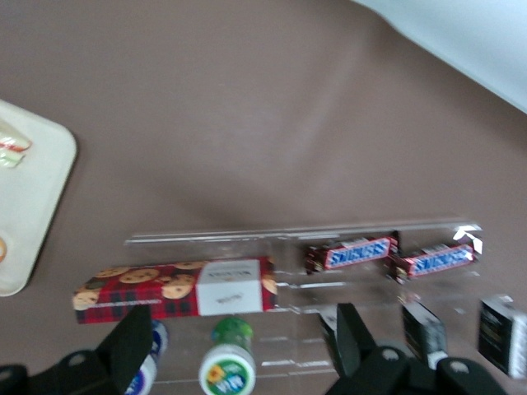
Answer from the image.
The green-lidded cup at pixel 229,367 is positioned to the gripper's left.
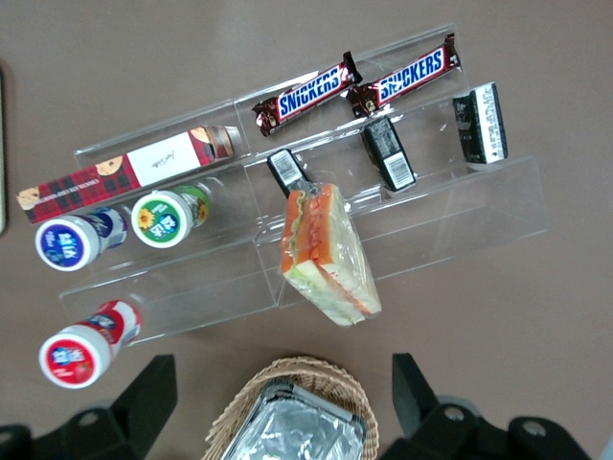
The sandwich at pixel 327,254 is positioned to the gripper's right.
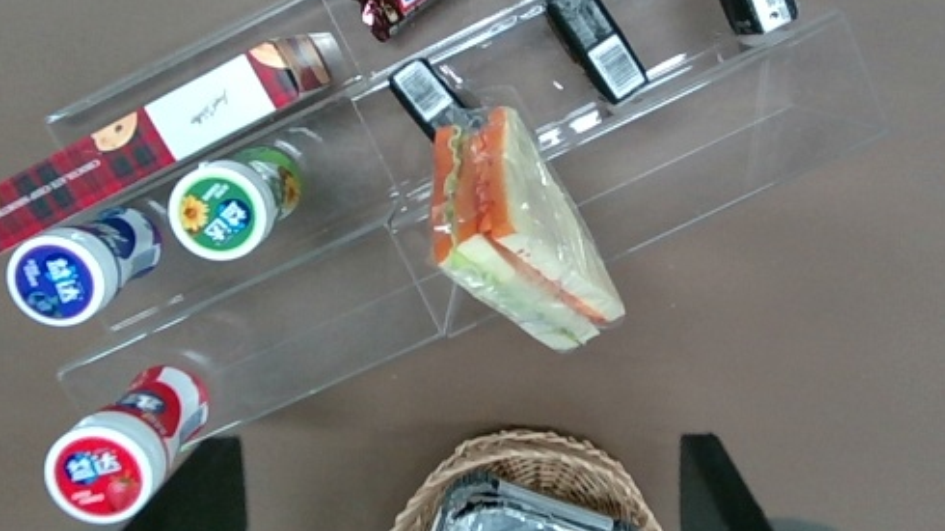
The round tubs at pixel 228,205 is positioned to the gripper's left.
